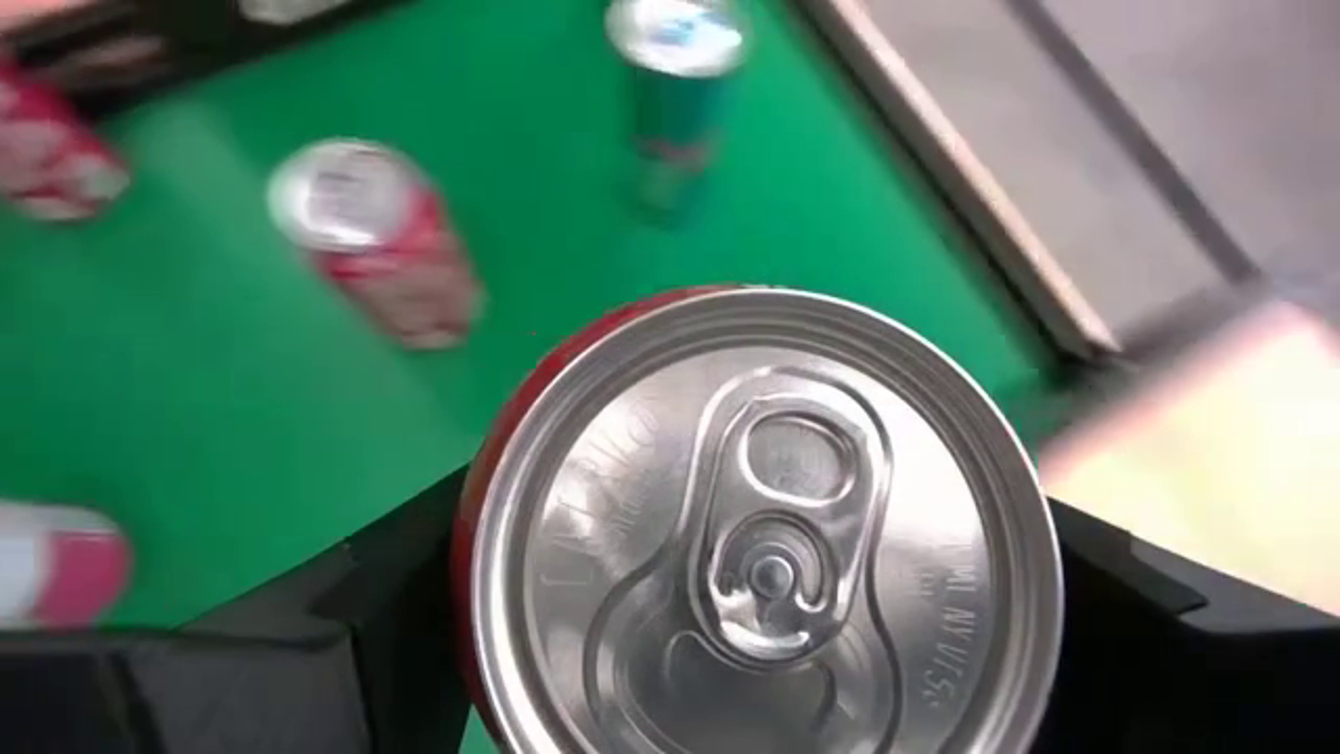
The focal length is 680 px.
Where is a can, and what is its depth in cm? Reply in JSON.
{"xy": [356, 206], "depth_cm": 28.9}
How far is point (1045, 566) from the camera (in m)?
0.064
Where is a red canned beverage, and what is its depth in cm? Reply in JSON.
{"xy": [63, 174], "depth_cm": 37.5}
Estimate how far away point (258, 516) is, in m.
0.367
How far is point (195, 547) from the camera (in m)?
0.360
